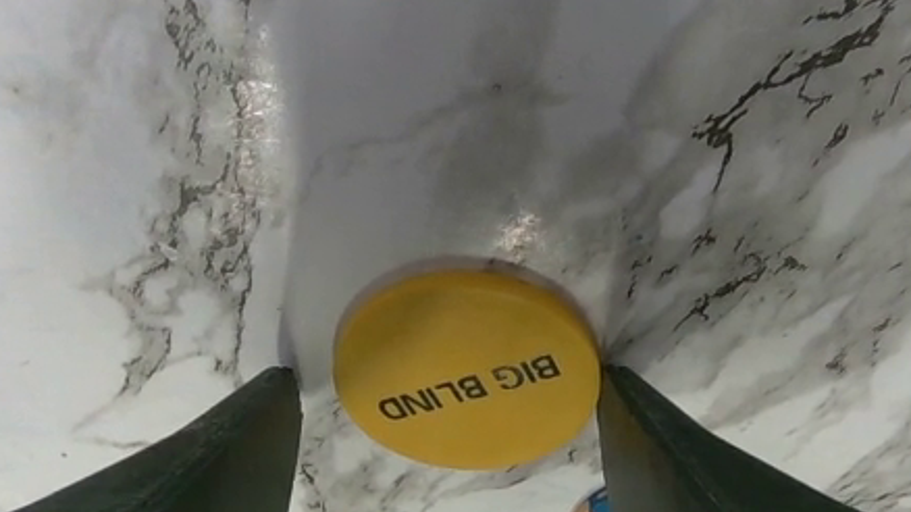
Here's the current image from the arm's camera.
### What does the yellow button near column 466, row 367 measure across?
46 mm.

